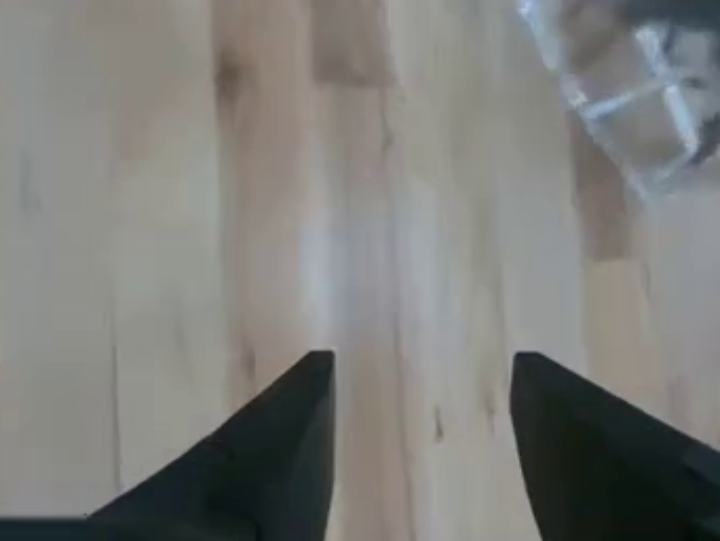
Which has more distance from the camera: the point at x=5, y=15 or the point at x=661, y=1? the point at x=5, y=15
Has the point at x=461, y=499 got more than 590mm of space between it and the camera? nope
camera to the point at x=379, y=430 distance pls about 304mm
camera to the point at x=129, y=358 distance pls about 275mm
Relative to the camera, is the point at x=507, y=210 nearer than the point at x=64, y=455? nope
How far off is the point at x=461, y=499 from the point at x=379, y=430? about 52mm
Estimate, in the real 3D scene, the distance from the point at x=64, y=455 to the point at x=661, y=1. about 272mm
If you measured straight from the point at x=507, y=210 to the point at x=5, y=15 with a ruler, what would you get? about 232mm
